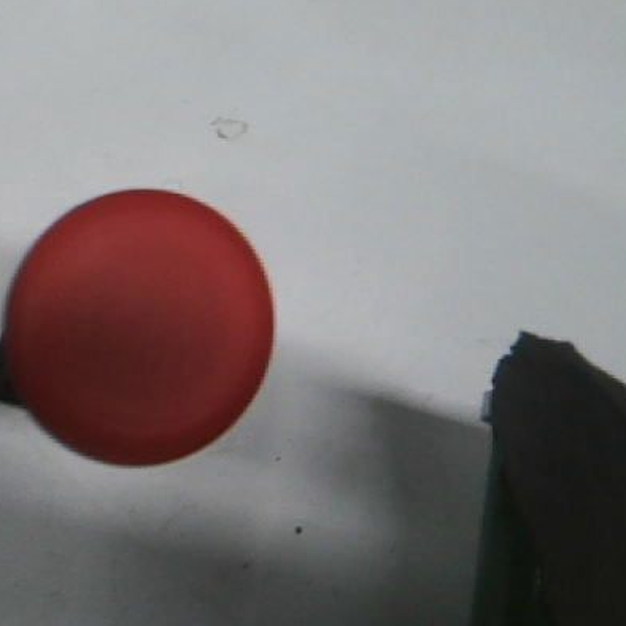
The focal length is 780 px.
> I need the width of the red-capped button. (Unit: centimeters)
3.8cm
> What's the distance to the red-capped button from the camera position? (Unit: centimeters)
10.9cm
